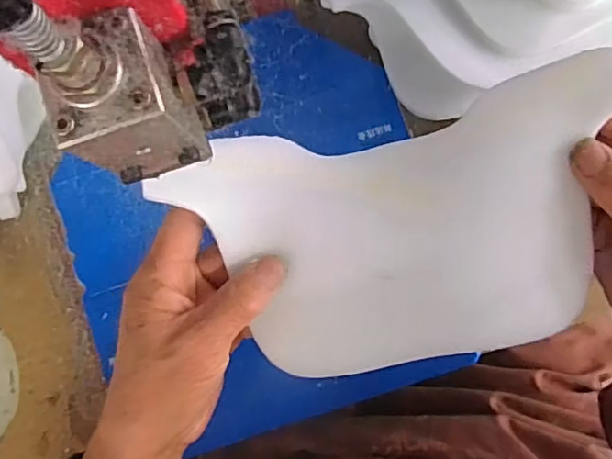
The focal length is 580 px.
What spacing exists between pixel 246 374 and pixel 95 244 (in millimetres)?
165

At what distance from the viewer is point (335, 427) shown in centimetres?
51.3

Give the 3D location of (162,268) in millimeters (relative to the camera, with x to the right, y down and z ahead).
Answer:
(-73, 20, 297)

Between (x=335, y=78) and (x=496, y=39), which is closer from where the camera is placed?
(x=496, y=39)

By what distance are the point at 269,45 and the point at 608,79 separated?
0.932 ft

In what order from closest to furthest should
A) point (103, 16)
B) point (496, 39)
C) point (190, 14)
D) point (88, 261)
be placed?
point (103, 16)
point (190, 14)
point (496, 39)
point (88, 261)

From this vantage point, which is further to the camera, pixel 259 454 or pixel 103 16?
pixel 259 454

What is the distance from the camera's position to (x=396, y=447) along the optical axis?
462 millimetres

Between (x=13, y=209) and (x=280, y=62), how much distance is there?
24.6 centimetres

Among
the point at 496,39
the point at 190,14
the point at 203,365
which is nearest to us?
the point at 190,14

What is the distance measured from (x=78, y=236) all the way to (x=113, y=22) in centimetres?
34.0

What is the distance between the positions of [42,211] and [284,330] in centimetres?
27.5

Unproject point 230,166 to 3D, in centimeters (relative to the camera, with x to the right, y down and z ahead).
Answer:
(-4.0, -3.3, 31.0)

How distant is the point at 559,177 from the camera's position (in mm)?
302

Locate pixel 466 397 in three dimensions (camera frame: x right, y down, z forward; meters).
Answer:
(0.138, 0.145, 0.501)

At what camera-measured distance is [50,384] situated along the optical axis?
47.1 centimetres

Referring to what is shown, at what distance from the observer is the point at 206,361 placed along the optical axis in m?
0.284

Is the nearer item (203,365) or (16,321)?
(203,365)

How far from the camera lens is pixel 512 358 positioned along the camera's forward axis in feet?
1.680

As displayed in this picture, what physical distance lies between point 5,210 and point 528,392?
0.453 meters

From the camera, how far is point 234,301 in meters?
0.294

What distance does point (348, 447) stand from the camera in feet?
1.583

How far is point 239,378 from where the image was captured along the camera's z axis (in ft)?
1.427
